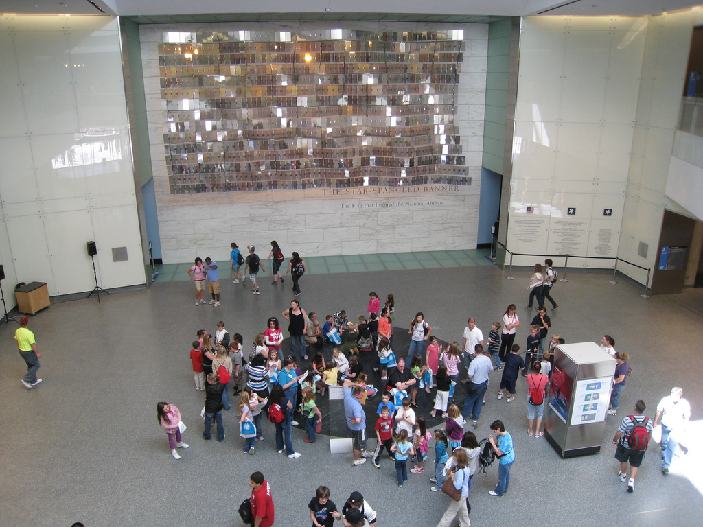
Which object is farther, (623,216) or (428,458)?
(623,216)

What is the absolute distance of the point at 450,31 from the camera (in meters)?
16.0

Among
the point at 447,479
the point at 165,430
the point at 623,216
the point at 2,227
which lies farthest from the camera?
the point at 623,216

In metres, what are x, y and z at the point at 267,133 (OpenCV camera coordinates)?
(-2.40, -3.71, 16.09)

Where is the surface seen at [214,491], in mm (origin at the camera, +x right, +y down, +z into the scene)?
(-1907, 3179, 7863)

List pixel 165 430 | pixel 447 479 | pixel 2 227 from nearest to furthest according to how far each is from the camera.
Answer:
1. pixel 447 479
2. pixel 165 430
3. pixel 2 227

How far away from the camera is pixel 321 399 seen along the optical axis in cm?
993

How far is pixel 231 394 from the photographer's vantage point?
10242 millimetres

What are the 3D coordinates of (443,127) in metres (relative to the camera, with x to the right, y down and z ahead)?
(2.75, -4.03, 16.80)

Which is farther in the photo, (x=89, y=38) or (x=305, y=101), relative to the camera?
(x=305, y=101)

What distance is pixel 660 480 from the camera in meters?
8.05

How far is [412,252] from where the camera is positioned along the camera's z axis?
1791 centimetres

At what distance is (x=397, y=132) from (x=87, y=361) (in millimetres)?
10239

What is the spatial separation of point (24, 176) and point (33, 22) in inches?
136

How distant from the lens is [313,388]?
943cm

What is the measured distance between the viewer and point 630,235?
1544 cm

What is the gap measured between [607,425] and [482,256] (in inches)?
348

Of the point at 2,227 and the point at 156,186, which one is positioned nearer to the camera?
the point at 2,227

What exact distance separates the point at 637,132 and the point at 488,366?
31.2 ft

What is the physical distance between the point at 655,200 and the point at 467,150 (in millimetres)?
5371

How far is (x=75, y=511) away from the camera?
751 cm

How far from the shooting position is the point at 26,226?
13.5 metres

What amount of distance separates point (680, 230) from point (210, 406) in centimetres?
1221
